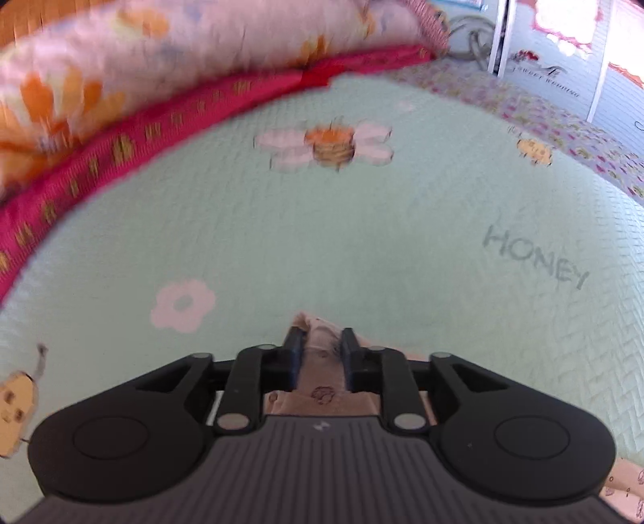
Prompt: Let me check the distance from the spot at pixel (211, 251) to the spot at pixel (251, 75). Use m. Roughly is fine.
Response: 0.39

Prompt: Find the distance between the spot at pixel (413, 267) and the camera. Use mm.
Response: 236

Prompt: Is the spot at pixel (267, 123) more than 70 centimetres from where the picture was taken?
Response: No.

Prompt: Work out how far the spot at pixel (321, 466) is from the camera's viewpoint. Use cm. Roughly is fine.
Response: 4

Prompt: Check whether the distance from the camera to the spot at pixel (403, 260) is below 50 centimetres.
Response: Yes.

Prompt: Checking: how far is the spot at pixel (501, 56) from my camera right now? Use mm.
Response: 1305

